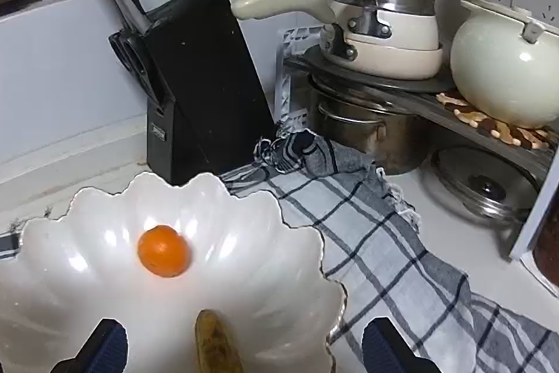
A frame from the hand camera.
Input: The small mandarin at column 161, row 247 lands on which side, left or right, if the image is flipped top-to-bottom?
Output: left
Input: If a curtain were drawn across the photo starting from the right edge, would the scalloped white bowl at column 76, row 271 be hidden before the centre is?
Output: no
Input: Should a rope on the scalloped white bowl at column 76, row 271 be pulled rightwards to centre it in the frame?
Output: yes
